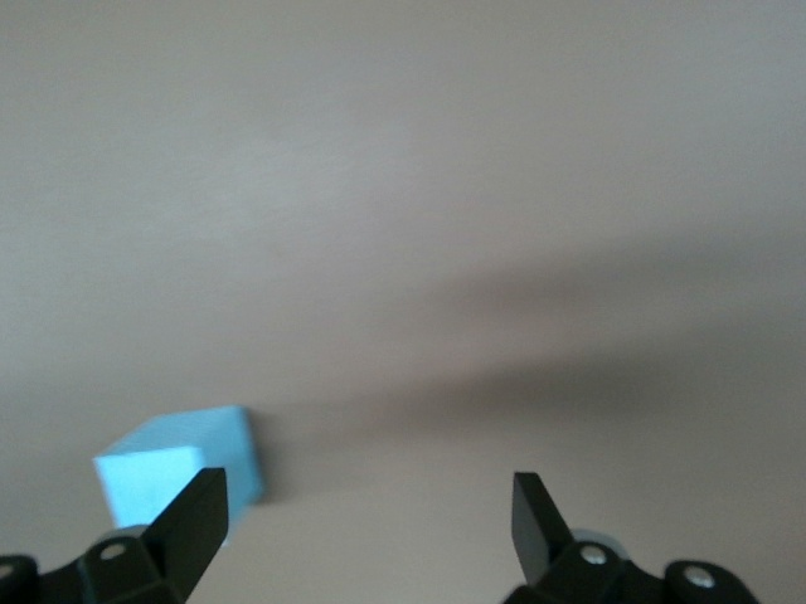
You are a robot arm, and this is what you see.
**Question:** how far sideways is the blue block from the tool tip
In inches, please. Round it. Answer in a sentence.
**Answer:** Compared with the fingertips, the blue block sits off to the side by 5 inches to the left.

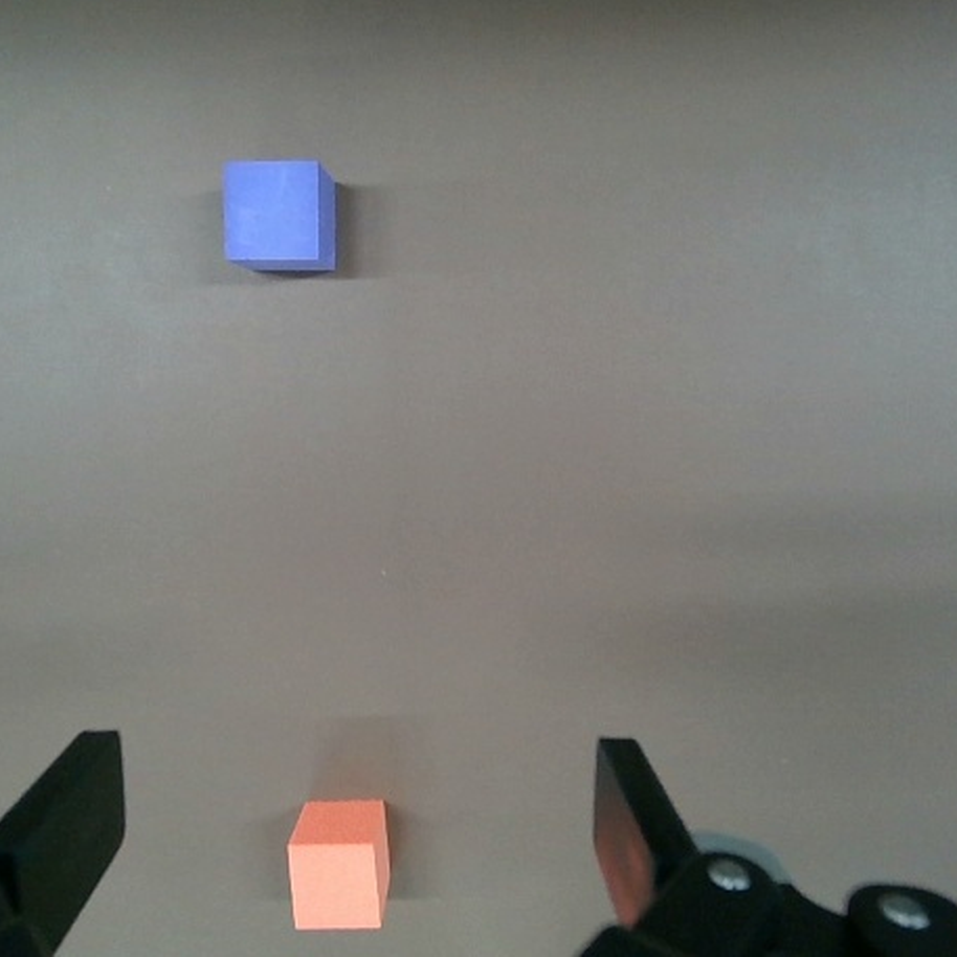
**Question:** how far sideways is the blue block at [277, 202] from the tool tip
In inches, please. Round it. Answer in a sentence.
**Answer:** Compared with the fingertips, the blue block at [277, 202] sits off to the side by 3 inches to the left.

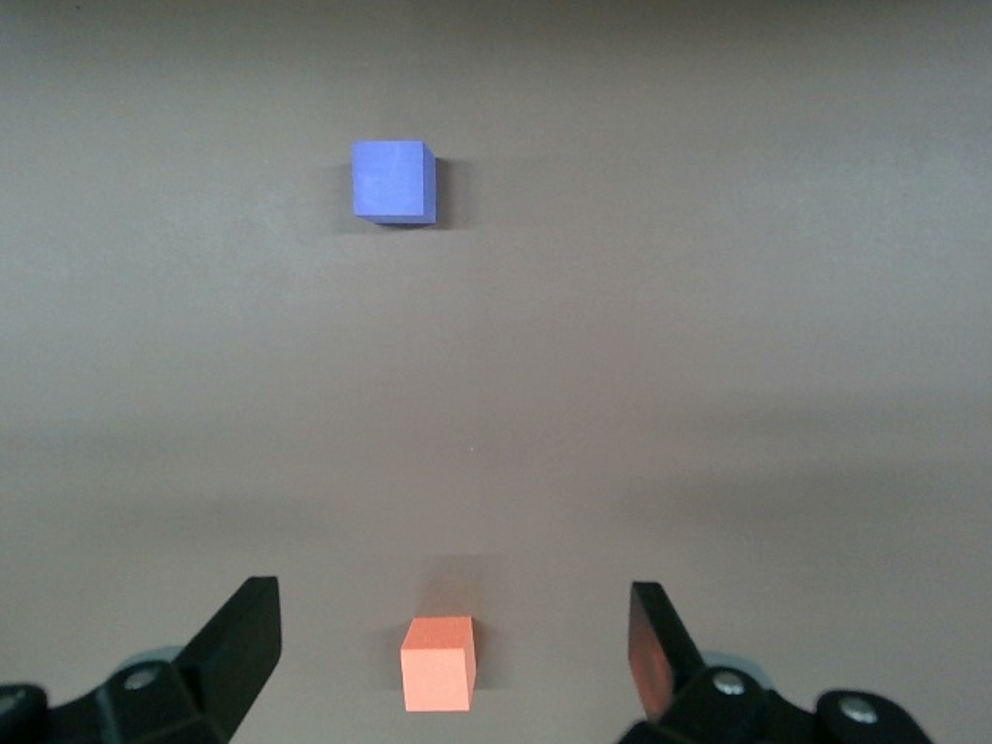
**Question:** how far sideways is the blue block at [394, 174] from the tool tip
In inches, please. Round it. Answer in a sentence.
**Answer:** Compared with the fingertips, the blue block at [394, 174] sits off to the side by 3 inches to the left.

